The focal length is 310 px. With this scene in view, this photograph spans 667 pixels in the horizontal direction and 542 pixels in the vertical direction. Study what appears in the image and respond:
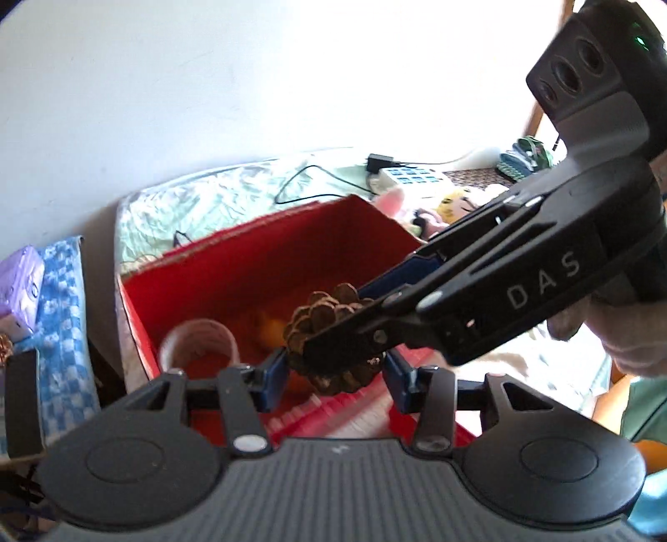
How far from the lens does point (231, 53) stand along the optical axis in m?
0.476

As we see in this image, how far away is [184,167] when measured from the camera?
0.587 metres

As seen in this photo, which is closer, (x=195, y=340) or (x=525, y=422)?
(x=525, y=422)

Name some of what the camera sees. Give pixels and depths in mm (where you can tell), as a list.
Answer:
- brown pine cone (334, 317)
- pale green sheet (209, 200): 554 mm
- tape roll (196, 338): 309 mm
- open red box (259, 259): 338 mm
- power strip (409, 177): 668 mm

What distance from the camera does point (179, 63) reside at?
0.431 meters

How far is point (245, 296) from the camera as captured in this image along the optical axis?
14.22 inches

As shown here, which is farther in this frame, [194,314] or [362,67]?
[362,67]

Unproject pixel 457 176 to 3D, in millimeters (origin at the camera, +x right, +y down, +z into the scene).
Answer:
(438, -389, 1099)

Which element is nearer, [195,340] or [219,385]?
[219,385]

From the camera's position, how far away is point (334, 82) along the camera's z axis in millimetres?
652

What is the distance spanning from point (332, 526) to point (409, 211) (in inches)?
15.87

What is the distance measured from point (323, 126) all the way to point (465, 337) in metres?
0.766

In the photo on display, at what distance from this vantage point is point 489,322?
2.81 inches

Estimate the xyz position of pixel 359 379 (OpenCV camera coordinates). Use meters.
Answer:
(0.007, 0.040, 0.118)

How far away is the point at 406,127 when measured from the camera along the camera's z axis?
870 millimetres

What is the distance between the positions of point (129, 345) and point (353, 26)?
2.570 ft

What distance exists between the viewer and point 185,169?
59.2 cm

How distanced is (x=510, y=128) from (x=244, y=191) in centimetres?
124.3
